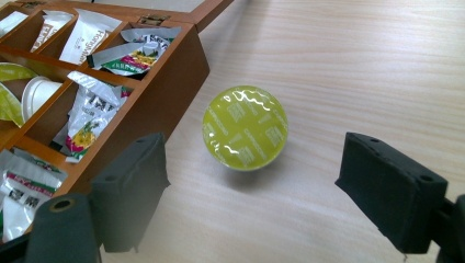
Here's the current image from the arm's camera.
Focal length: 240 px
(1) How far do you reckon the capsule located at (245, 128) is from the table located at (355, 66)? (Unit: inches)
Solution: approx. 4.9 inches
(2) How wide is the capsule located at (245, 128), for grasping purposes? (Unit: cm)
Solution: approx. 5.3 centimeters
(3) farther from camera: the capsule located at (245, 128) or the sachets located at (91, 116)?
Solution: the sachets
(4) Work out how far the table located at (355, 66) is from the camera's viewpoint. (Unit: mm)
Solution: approx. 201 millimeters
